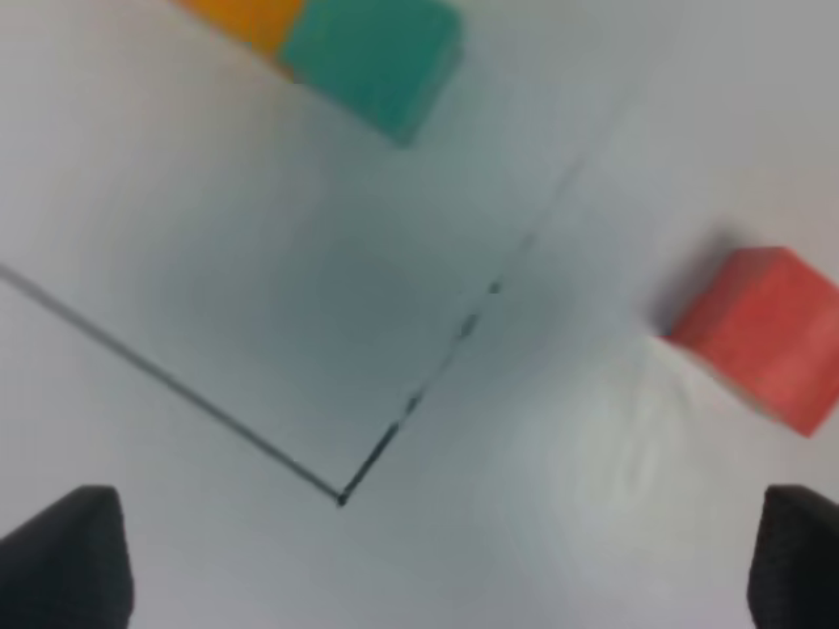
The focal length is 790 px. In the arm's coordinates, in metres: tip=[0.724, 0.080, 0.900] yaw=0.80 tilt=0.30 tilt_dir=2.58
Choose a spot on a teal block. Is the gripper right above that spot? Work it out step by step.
Teal block: at (380, 55)
Going straight down, the gripper lands at: (462, 356)
Offset right in the image ≈ -0.024 m
Offset up in the image ≈ 0.095 m
Image right, in the arm's axes = (cos(yaw), sin(yaw)) = (cos(0.80), sin(0.80)) = (0.697, 0.717)
Image up, in the arm's axes = (-sin(yaw), cos(yaw)) = (-0.717, 0.697)
Move = offset right × image right + offset up × image up = -0.024 × (0.697, 0.717) + 0.095 × (-0.717, 0.697) = (-0.085, 0.049) m
Goal = tip + move = (0.724, 0.080) + (-0.085, 0.049) = (0.639, 0.129) m
Length of the move = √((-0.085)² + 0.049²) = 0.098 m
Lined up (within 0.02 m)? 0.098 ≥ 0.02, so no
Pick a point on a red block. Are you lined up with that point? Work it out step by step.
Red block: at (764, 324)
Going straight down, the gripper lands at: (462, 356)
Offset right in the image ≈ 0.088 m
Offset up in the image ≈ 0.014 m
Image right, in the arm's axes = (cos(yaw), sin(yaw)) = (cos(0.80), sin(0.80)) = (0.697, 0.717)
Image up, in the arm's axes = (-sin(yaw), cos(yaw)) = (-0.717, 0.697)
Move = offset right × image right + offset up × image up = 0.088 × (0.697, 0.717) + 0.014 × (-0.717, 0.697) = (0.051, 0.073) m
Goal = tip + move = (0.724, 0.080) + (0.051, 0.073) = (0.775, 0.153) m
Length of the move = √(0.051² + 0.073²) = 0.089 m
Lined up (within 0.02 m)? 0.089 ≥ 0.02, so no
